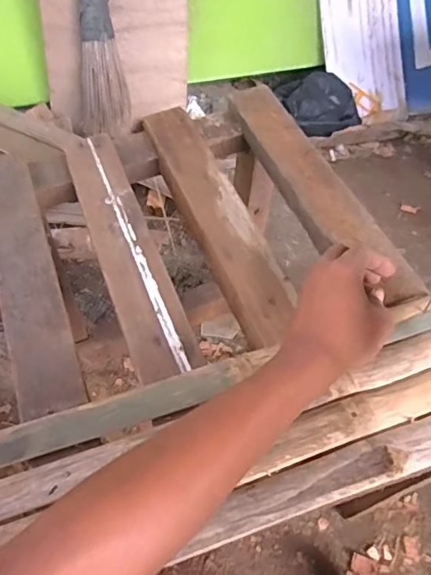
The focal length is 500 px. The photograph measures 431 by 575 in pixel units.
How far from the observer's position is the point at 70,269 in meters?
1.008

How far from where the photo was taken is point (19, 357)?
0.438 m

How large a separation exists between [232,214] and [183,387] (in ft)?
0.663

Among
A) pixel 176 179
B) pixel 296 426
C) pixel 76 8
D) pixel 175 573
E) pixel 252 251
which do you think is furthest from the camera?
pixel 76 8

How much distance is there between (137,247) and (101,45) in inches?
28.53

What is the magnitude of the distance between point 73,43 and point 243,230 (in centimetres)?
80.9

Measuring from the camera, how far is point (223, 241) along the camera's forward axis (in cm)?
52.2

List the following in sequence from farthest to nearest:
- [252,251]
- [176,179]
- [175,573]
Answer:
1. [175,573]
2. [176,179]
3. [252,251]

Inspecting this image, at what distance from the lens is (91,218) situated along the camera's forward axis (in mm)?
523

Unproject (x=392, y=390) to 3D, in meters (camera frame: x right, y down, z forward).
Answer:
(0.138, 0.082, 0.443)

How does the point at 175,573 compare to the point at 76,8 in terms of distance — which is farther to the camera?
the point at 76,8

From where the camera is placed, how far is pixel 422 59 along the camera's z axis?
128.4 centimetres

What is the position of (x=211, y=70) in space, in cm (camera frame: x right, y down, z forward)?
(-1.4, -55.1, 126.3)

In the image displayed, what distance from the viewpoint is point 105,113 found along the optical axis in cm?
106.8

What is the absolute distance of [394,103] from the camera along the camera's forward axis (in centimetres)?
126.9

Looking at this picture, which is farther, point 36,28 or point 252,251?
point 36,28

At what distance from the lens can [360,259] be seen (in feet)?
1.500

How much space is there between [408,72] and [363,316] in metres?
1.067

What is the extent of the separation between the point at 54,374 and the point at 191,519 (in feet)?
0.607

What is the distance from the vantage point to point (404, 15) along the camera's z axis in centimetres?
125.5

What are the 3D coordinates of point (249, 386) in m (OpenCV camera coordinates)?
(0.021, 0.068, 0.364)

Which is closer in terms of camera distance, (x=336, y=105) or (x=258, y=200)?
(x=258, y=200)

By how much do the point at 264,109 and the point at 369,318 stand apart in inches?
12.86
